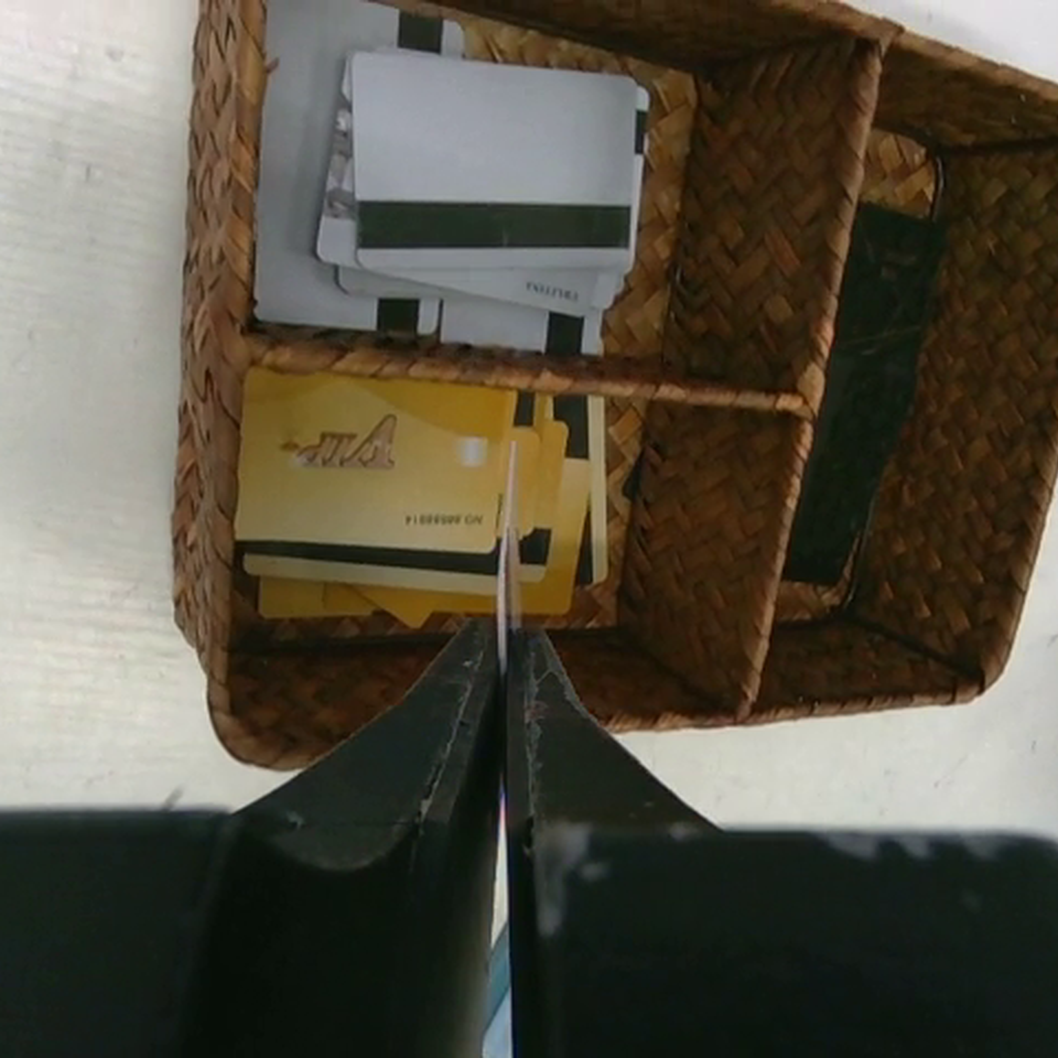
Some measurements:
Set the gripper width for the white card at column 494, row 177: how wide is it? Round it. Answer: ~5cm
